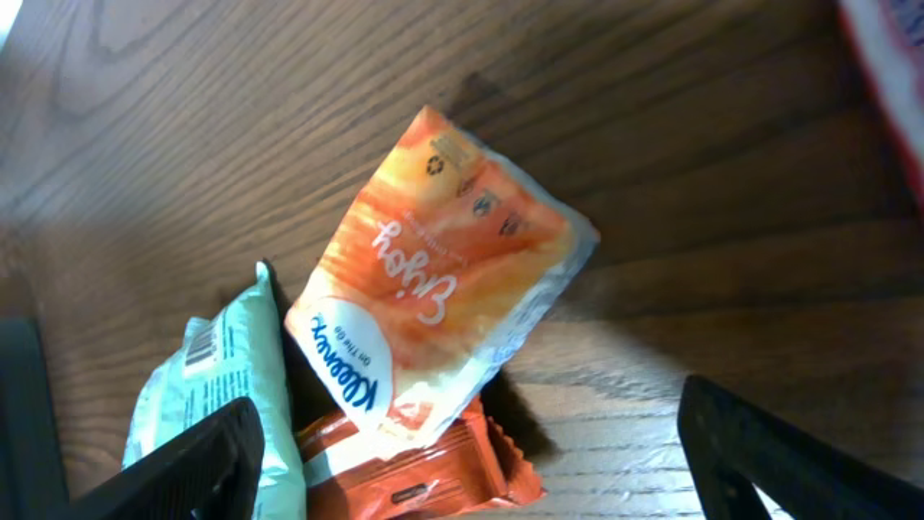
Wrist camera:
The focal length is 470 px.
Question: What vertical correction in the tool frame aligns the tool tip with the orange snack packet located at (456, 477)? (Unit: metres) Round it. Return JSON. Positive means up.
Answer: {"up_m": -0.03}

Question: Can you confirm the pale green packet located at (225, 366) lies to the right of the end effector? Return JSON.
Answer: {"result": false}

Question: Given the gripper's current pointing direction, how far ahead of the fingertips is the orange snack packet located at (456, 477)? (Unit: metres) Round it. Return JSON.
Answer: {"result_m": 0.02}

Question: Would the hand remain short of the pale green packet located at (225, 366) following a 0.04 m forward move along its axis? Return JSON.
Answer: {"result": true}

